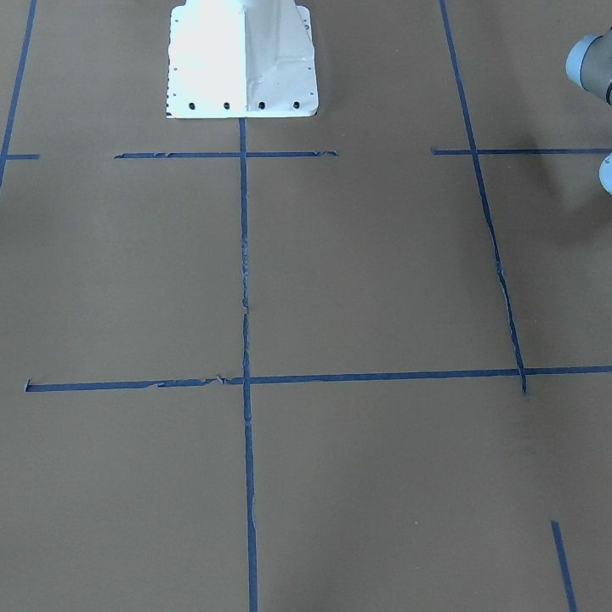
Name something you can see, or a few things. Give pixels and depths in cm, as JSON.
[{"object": "white pedestal column with base", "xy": [227, 59], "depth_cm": 99.5}]
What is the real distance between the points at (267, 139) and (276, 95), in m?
0.09
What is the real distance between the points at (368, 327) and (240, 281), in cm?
20.5
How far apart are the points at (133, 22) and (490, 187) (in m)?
0.73
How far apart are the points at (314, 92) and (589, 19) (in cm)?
60.7
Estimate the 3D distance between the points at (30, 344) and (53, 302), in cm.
7.2
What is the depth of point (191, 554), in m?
0.74
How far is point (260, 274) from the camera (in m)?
0.90
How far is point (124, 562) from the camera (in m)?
0.73
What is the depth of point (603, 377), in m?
0.86
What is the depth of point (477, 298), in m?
0.91
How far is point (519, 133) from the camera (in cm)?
104.5
